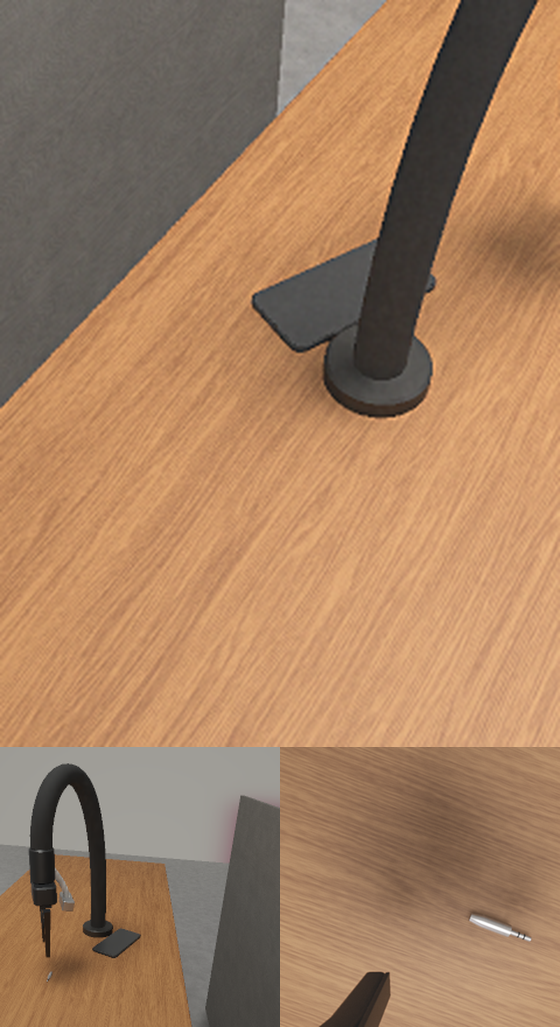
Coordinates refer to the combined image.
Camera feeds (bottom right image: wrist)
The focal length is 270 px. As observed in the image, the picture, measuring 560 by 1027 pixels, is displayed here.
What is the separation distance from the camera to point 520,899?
0.524 feet

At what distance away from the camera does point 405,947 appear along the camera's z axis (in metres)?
0.17

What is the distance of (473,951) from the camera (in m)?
0.17

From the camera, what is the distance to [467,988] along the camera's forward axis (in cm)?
16.8

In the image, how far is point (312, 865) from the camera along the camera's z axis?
17.0 cm

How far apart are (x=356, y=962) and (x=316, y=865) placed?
0.209 ft

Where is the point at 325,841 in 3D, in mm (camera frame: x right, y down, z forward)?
(-55, -27, 168)

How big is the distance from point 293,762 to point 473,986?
0.562ft

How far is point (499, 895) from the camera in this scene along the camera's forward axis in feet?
0.53

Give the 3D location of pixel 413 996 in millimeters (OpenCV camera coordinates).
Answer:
(-4, 69, 172)

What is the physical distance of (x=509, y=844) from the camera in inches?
6.19

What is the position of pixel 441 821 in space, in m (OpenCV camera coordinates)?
(0.013, -0.039, 0.160)

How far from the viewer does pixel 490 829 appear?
0.517 feet

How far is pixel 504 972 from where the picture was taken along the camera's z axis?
16.5 centimetres

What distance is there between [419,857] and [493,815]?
0.165ft
